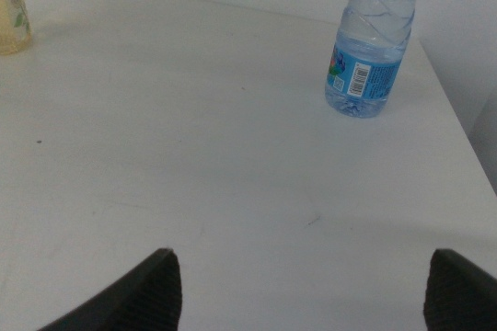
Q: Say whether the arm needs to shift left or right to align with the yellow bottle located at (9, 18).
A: Left.
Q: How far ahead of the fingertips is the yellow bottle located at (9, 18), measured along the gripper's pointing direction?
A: About 12 in.
